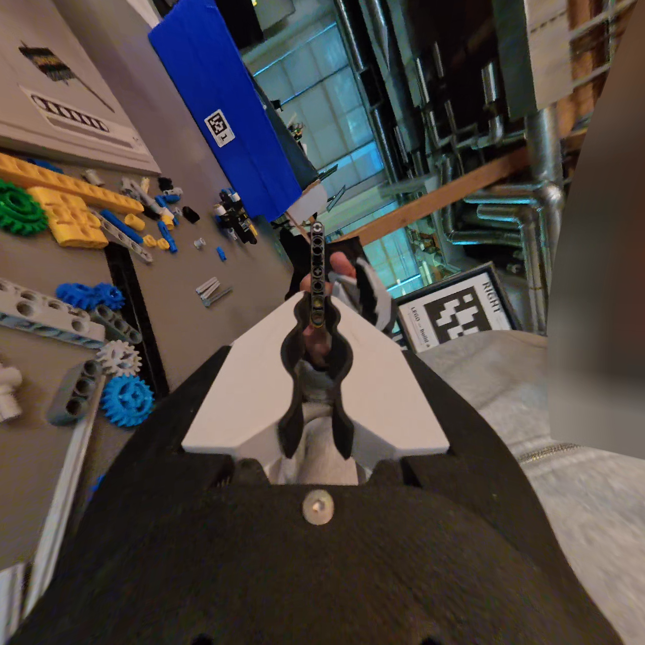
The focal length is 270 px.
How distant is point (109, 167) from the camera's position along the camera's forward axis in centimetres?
17.4

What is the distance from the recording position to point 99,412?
106mm

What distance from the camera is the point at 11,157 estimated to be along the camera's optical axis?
109 millimetres

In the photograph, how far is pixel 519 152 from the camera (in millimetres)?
2590

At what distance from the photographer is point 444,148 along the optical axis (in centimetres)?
393.9

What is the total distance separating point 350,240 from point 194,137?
2.283 m

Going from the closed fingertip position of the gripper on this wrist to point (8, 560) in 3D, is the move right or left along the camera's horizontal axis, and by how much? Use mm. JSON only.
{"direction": "left", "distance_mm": 81}

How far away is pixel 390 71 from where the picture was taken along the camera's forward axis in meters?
4.217

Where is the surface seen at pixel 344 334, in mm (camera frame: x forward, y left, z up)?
(103, -8, -5)

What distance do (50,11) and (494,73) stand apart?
3303mm

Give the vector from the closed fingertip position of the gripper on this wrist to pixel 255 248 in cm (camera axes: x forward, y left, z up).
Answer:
(27.3, 10.5, 10.1)

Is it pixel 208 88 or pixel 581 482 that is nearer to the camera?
pixel 581 482

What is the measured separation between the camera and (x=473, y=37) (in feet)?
9.484

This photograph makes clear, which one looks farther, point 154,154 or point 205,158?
point 205,158

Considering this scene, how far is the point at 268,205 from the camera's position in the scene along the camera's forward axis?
1.518 feet

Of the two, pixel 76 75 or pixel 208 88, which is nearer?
pixel 76 75

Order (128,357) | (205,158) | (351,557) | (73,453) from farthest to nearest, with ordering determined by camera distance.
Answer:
(205,158) > (128,357) > (73,453) > (351,557)

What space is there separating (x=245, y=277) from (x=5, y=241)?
0.741 feet

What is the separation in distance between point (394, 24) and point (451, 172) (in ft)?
7.077

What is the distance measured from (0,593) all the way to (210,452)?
0.062 m

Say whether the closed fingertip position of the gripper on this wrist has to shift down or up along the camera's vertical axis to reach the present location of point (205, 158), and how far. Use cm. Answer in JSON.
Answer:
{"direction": "up", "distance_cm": 21.8}

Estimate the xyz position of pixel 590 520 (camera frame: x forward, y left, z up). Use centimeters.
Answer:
(17.0, -16.8, -12.4)

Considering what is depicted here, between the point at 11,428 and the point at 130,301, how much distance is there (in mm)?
69

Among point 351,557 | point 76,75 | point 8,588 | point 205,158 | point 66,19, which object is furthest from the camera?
point 205,158

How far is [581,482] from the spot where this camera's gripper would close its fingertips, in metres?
0.221

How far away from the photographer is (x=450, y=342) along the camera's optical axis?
384mm

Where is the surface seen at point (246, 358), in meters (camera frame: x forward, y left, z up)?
(0.090, 0.025, -0.012)
